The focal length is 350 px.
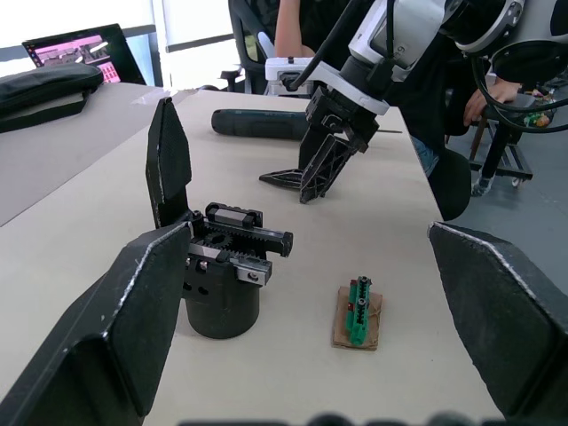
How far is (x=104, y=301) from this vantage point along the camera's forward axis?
63mm

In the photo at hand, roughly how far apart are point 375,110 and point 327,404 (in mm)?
228

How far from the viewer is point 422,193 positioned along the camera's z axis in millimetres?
377

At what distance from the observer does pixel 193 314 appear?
8.38 inches

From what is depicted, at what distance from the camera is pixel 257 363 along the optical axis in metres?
0.20

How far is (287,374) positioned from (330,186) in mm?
226

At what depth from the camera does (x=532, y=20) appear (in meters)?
0.28

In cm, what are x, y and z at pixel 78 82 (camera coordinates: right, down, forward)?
(-38.3, -23.9, 65.0)

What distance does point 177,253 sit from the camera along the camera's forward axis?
0.09 metres

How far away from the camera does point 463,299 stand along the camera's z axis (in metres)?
0.08

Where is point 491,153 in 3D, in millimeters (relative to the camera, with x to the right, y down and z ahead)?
(615, -166, 1028)

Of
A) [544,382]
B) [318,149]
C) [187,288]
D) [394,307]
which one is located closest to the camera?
[544,382]

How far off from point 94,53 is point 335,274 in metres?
1.06

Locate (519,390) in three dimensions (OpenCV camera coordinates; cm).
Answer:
(4.4, 3.4, 6.4)

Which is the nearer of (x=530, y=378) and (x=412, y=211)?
(x=530, y=378)

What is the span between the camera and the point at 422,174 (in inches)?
16.36

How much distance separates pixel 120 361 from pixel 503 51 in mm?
364

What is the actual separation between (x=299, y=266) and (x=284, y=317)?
2.03 inches

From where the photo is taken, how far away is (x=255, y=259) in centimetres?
19.1

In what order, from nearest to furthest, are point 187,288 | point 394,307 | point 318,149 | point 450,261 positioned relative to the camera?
point 450,261 → point 187,288 → point 394,307 → point 318,149

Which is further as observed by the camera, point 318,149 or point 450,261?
point 318,149

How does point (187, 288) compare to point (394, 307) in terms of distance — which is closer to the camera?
point (187, 288)

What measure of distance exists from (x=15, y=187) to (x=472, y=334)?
0.44 meters
